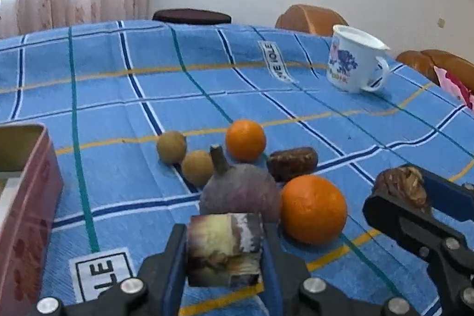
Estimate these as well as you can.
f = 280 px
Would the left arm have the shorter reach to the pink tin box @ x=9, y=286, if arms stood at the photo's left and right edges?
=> yes
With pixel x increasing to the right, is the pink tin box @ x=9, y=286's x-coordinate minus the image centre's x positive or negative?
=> negative
